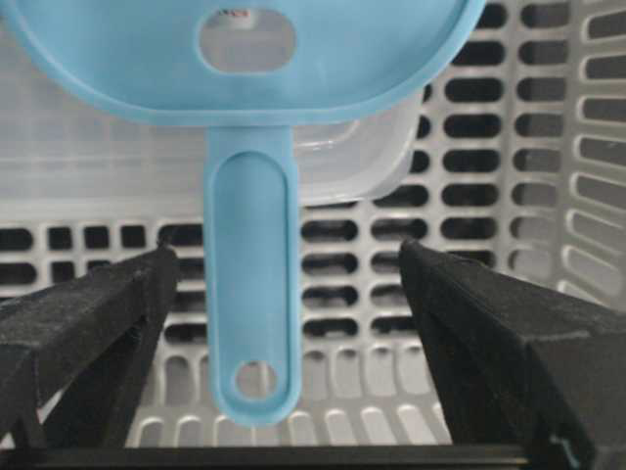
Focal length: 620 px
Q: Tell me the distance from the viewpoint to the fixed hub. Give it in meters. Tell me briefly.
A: I can't find the fixed hub in this picture.
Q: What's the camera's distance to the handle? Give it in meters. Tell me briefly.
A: It's roughly 0.170m from the lens.
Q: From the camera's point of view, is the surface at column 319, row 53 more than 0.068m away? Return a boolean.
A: True
